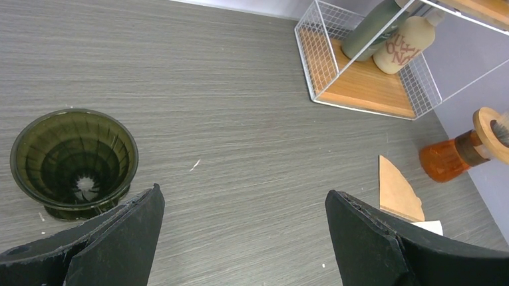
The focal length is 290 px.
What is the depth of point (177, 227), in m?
0.364
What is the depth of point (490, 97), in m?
0.674
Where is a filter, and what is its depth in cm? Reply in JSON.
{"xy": [74, 153], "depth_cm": 31.7}
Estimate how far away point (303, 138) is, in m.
0.518
